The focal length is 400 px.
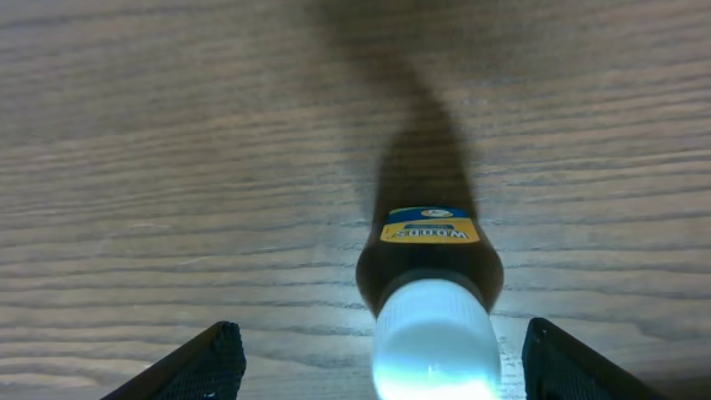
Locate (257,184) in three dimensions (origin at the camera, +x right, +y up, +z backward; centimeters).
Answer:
(-5.0, 0.8, -20.5)

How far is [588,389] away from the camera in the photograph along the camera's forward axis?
0.061 meters

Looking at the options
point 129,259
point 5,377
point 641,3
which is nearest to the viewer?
point 641,3

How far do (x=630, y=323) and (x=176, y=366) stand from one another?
209 mm

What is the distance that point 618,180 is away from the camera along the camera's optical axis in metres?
0.179

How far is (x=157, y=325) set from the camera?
0.230 metres

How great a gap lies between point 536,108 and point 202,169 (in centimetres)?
16.6

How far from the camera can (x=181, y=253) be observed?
21.9 centimetres

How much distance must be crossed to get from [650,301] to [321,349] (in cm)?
16.9

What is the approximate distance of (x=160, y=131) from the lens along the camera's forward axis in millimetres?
208

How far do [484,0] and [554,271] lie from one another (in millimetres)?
132

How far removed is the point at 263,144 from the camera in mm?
201

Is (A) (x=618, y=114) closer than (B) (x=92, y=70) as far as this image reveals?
Yes

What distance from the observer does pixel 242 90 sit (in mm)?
197

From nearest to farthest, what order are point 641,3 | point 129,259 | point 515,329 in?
point 641,3 < point 515,329 < point 129,259

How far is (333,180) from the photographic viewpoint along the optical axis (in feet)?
0.653

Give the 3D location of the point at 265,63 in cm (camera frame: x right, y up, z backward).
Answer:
(-4.3, 6.6, -19.3)

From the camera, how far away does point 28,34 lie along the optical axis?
20.8 centimetres

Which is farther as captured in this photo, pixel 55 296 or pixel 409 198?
pixel 55 296

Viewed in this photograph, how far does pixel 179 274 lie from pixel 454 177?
0.156 m

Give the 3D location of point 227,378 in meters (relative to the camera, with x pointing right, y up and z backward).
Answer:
(-0.028, -0.040, -0.090)

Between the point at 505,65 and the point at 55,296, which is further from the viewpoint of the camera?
the point at 55,296

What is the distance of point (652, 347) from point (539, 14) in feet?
0.562
